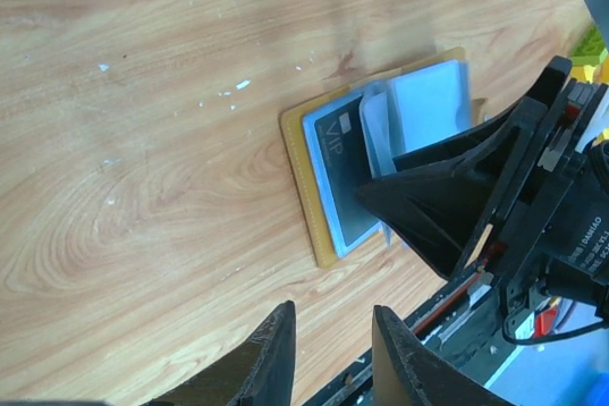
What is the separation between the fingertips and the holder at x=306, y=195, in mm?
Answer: 158
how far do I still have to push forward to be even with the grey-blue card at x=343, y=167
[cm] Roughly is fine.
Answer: 15
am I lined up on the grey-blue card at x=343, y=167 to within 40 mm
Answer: no
